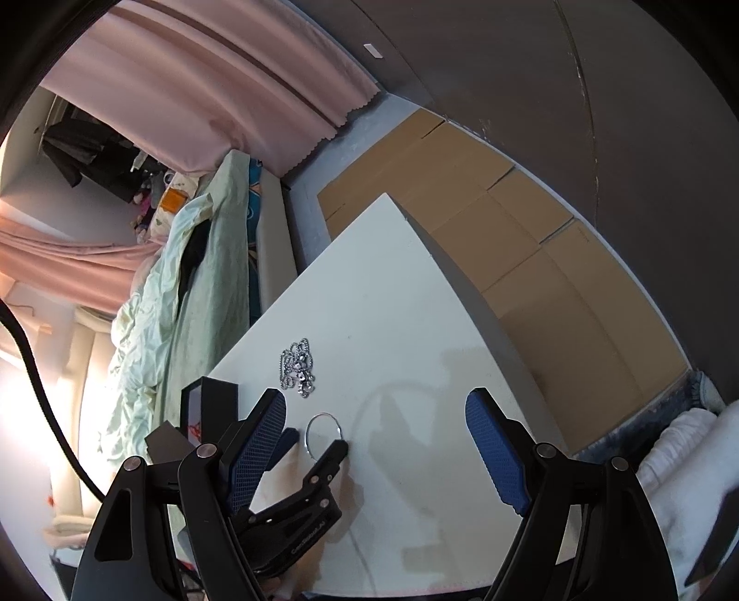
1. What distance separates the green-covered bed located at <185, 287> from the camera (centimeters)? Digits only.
72.6
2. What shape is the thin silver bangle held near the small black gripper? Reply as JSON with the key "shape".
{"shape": "circle"}
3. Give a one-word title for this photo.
Jewelry
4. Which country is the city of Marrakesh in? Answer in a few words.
It's in Morocco
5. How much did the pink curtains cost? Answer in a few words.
Can't tell from the photo
